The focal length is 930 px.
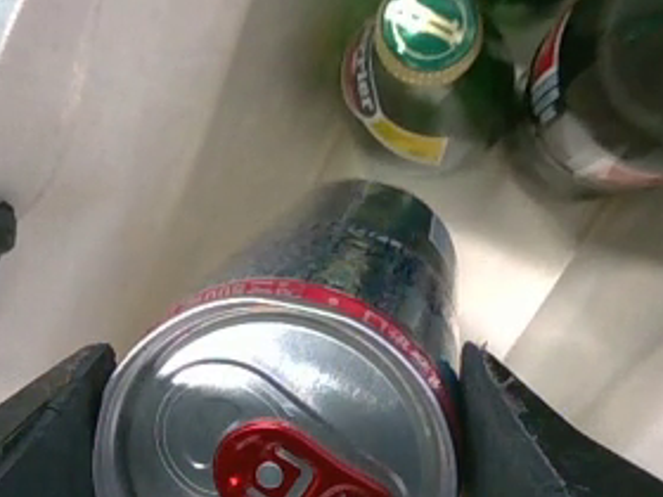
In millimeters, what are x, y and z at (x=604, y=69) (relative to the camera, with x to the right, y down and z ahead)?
(66, -43, 226)

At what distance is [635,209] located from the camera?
1.260ft

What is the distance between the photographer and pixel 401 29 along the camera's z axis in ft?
0.80

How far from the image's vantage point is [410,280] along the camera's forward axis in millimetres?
157

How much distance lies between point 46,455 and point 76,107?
0.12m

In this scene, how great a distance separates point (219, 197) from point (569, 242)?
0.580 ft

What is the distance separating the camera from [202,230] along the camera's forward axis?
1.019 ft

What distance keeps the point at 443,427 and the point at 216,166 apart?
0.19 m

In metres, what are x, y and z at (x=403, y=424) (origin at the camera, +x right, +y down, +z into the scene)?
(0.010, 0.024, 0.125)

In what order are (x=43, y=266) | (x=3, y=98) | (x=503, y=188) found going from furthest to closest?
1. (x=503, y=188)
2. (x=43, y=266)
3. (x=3, y=98)

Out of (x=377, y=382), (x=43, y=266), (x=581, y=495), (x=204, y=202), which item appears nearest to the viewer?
(x=581, y=495)

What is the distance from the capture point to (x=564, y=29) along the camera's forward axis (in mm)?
256

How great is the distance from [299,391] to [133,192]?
0.14 meters

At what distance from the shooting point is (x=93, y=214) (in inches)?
9.25

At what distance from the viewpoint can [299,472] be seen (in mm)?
127

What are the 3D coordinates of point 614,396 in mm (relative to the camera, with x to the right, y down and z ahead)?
(86, 45, 283)

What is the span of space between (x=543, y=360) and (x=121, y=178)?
0.686ft

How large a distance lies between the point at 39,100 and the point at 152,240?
0.08m

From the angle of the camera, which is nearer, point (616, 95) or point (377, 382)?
point (377, 382)

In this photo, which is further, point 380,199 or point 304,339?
point 380,199

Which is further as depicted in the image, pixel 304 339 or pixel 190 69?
pixel 190 69

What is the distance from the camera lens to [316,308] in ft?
0.41

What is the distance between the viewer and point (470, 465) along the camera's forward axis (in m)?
0.13
